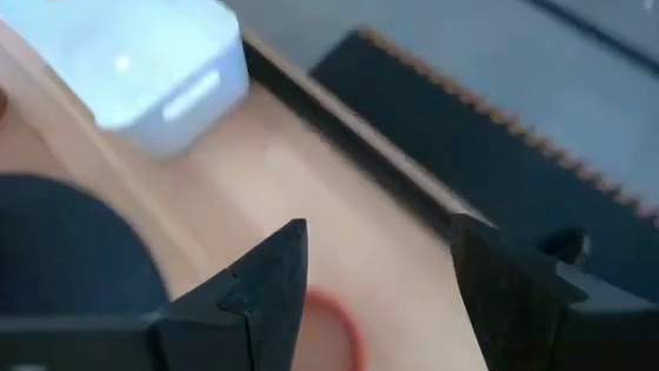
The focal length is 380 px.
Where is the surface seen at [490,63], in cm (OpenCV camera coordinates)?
(57.5, -43.8, 133.6)

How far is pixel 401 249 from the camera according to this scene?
32.2 centimetres

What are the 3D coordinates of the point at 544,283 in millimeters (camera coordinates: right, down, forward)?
(38, 17, 66)

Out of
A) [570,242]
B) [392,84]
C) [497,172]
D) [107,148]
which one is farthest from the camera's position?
[392,84]

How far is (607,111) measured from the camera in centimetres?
126.9

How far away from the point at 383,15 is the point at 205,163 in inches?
49.54

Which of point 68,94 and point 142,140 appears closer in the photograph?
point 142,140

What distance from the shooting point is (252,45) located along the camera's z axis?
385mm

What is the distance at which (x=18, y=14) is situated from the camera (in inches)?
13.28

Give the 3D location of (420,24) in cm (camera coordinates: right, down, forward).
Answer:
(34.0, -60.1, 139.5)

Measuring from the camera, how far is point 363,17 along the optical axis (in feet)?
4.618

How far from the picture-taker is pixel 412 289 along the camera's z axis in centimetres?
31.0

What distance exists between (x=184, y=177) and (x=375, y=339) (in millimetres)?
220

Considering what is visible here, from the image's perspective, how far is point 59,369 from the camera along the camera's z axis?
1.39 inches

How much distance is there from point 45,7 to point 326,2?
1232 mm

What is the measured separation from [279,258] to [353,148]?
0.897 feet

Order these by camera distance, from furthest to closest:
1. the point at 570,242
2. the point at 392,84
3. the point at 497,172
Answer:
the point at 392,84, the point at 497,172, the point at 570,242

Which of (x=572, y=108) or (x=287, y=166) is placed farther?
(x=572, y=108)

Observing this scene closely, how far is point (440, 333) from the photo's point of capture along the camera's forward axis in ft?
0.977

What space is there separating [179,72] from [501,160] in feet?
3.455

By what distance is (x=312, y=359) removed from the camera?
0.295m

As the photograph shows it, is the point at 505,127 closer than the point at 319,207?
No
